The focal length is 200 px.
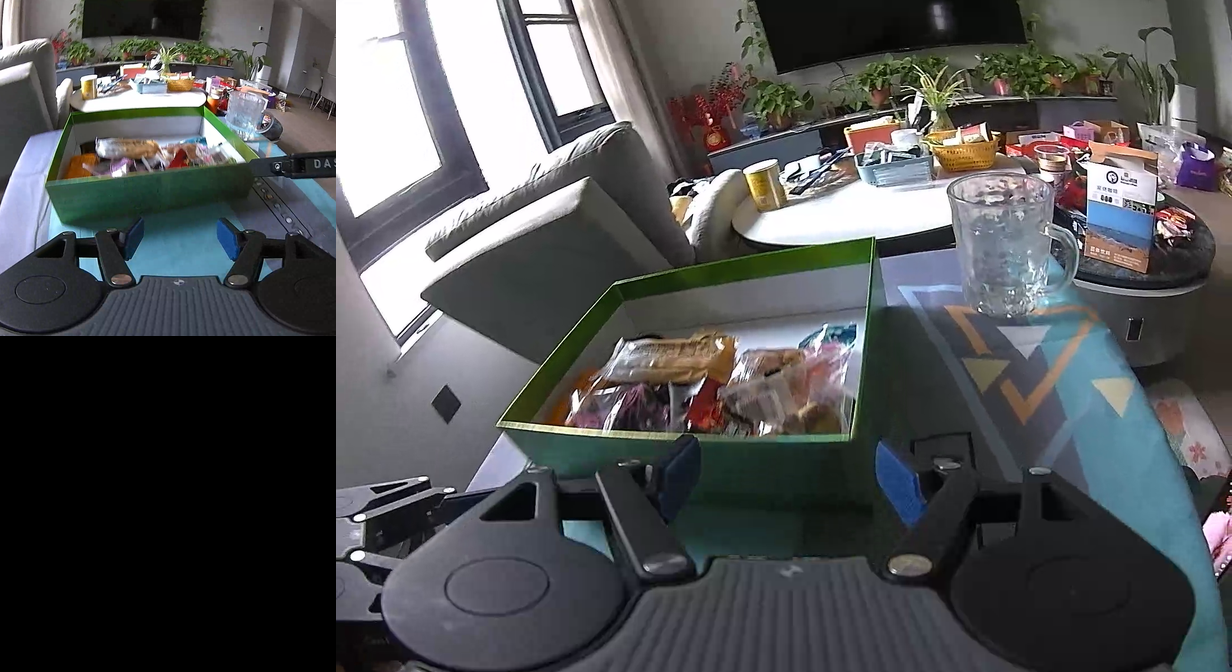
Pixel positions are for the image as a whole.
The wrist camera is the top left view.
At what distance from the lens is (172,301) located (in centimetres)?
4.9

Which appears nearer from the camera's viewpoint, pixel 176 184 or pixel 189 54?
pixel 176 184

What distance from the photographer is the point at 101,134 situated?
376mm

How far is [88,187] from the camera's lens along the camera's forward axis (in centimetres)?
19.9

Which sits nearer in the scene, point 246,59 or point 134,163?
point 134,163

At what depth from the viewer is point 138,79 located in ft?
3.21

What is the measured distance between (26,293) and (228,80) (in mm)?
2982

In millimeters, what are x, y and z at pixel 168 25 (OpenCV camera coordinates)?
(-17, -1877, 2130)

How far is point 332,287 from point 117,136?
0.40m

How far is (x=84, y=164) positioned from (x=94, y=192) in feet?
0.19

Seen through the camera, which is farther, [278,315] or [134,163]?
[134,163]

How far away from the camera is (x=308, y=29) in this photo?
268.1 centimetres

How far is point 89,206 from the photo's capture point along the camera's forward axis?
0.710 feet

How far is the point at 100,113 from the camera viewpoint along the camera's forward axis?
352mm

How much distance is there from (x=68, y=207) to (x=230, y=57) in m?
3.10

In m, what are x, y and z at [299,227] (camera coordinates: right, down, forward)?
(0.193, 0.087, 0.239)

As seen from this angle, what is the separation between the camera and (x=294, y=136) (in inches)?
72.49
